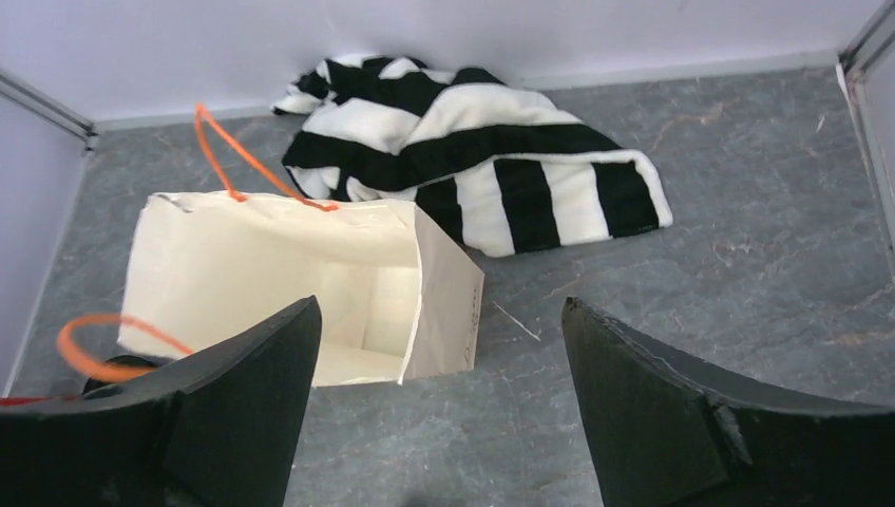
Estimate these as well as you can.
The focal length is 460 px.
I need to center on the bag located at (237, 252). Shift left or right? Left.
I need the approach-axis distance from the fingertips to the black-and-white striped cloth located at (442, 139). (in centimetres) 38.8 cm.
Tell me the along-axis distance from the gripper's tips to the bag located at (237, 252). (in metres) 0.160 m.
